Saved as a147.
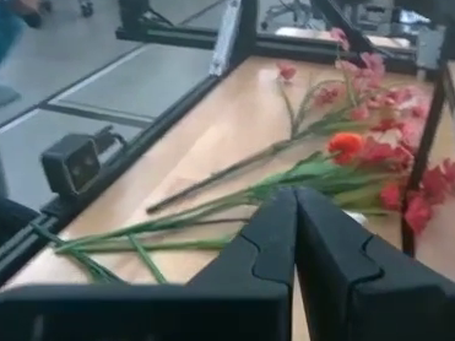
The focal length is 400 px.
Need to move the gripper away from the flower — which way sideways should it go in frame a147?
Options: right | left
left
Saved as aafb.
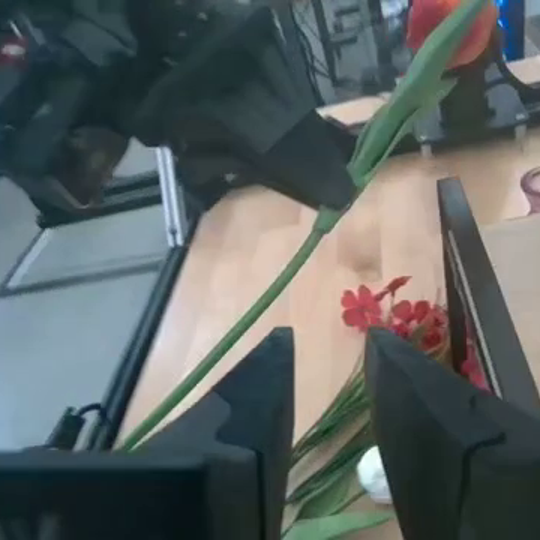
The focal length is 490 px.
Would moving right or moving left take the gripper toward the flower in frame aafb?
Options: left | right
right
